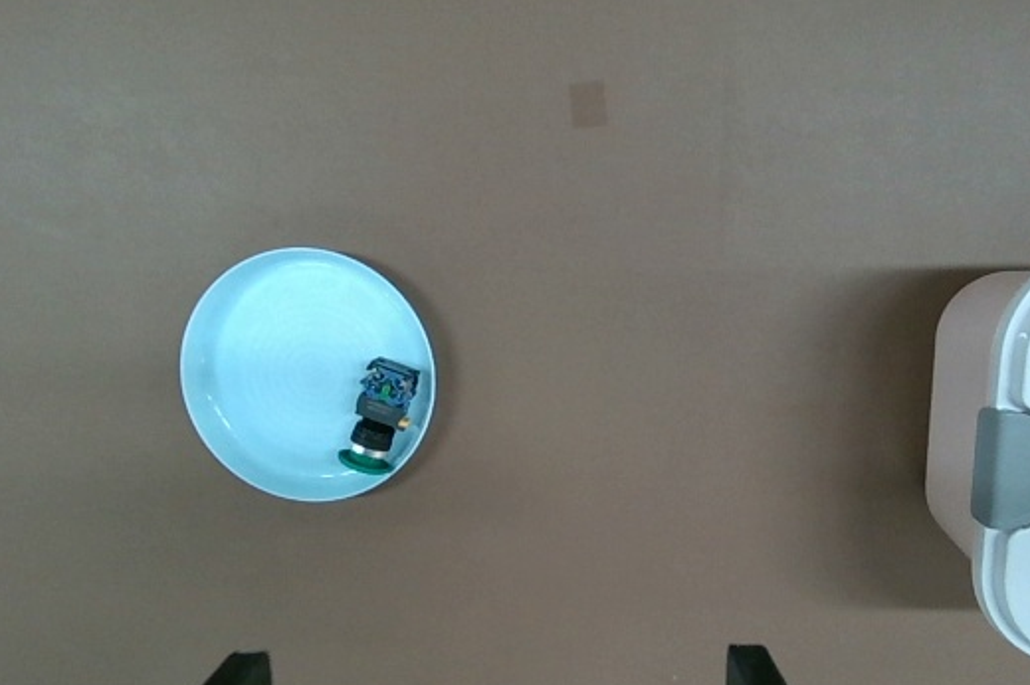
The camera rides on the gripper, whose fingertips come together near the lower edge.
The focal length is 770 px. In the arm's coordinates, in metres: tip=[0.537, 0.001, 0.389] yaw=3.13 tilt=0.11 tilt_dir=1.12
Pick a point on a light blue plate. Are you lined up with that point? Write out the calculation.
Light blue plate: at (284, 333)
Where the gripper would land: (564, 354)
Offset right in the image ≈ -0.204 m
Offset up in the image ≈ 0.018 m
Image right, in the arm's axes = (cos(yaw), sin(yaw)) = (cos(3.13), sin(3.13)) = (-1.000, 0.012)
Image up, in the arm's axes = (-sin(yaw), cos(yaw)) = (-0.012, -1.000)
Move = offset right × image right + offset up × image up = -0.204 × (-1.000, 0.012) + 0.018 × (-0.012, -1.000) = (0.204, -0.020) m
Target = tip + move = (0.537, 0.001) + (0.204, -0.020) = (0.741, -0.019) m
Length of the move = √(0.204² + (-0.020)²) = 0.205 m
Lined up (within 0.02 m)? 0.205 ≥ 0.02, so no
